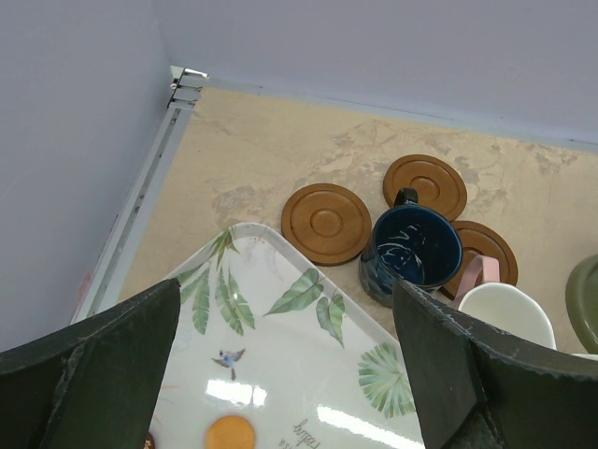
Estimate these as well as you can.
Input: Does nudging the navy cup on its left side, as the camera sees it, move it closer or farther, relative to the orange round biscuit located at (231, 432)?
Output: farther
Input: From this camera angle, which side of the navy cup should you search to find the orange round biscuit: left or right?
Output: left
